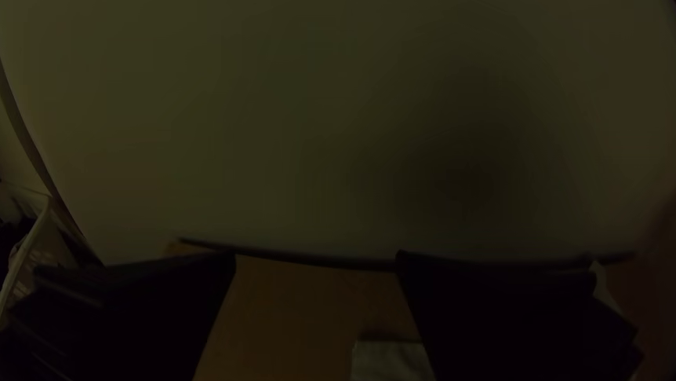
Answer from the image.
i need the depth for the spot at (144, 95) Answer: 0.208 m.
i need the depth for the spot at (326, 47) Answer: 0.184 m.
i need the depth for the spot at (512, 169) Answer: 0.254 m.
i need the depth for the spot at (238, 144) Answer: 0.251 m.
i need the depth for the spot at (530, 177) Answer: 0.260 m.
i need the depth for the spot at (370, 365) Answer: 0.262 m.
